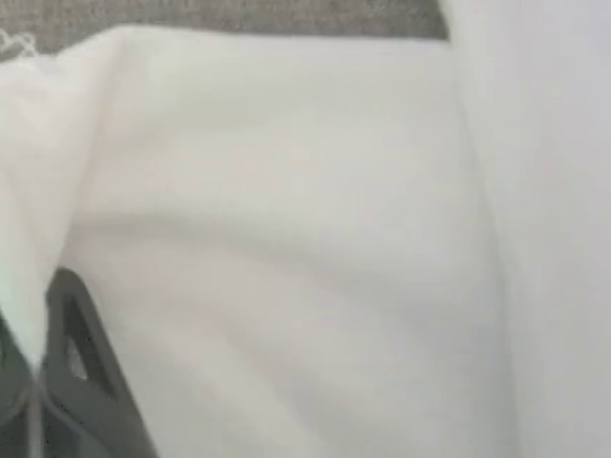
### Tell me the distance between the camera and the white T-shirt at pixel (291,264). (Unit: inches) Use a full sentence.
The camera is 4.7 inches from the white T-shirt at pixel (291,264).

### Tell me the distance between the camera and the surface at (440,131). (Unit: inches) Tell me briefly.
The camera is 5.1 inches from the surface at (440,131).

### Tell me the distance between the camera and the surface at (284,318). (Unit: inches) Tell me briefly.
The camera is 4.6 inches from the surface at (284,318).

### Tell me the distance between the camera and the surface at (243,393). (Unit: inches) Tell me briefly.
The camera is 4.4 inches from the surface at (243,393).

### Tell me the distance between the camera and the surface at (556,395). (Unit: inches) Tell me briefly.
The camera is 5.0 inches from the surface at (556,395).

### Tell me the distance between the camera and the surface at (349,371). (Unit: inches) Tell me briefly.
The camera is 4.7 inches from the surface at (349,371).

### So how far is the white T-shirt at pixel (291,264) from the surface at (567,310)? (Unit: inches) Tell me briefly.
1.7 inches or so.

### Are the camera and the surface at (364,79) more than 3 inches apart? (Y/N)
Y

